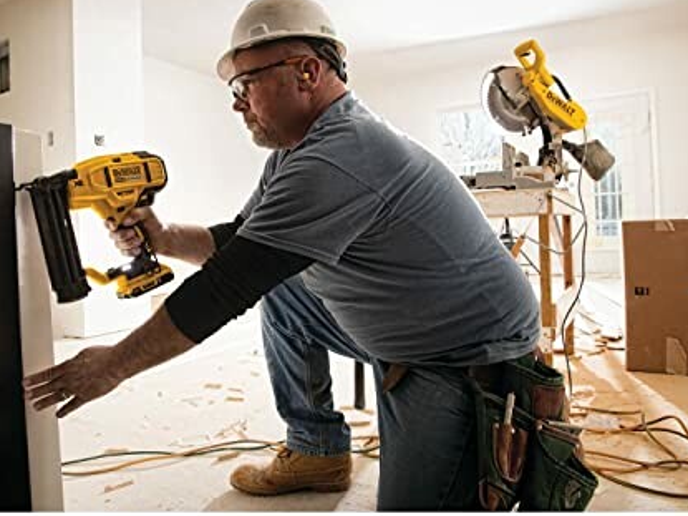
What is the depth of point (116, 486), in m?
0.963
